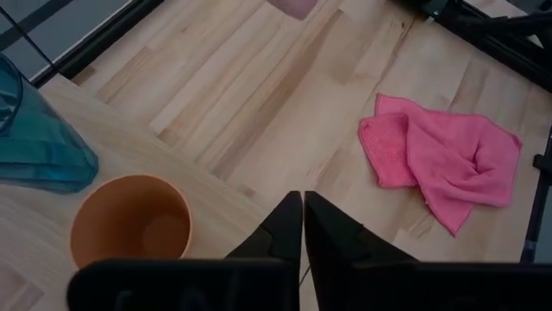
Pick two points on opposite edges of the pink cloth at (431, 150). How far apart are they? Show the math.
Physical size ≈ 26.4 cm
Endpoints: (375, 113), (509, 201)
Size in the image = √((509 − 375)² + (201 − 113)²) = 160 px
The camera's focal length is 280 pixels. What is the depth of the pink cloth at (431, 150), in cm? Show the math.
Distance from the camera = focal length × physical size / size in the image = 280 × 26.4 / 160 = 46.2 cm
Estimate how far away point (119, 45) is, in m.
0.437
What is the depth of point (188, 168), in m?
0.349
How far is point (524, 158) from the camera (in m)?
0.512
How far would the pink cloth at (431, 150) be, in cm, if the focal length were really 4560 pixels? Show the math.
Distance from the camera = focal length × physical size / size in the image = 4560 × 26.4 / 160 = 752.4 cm
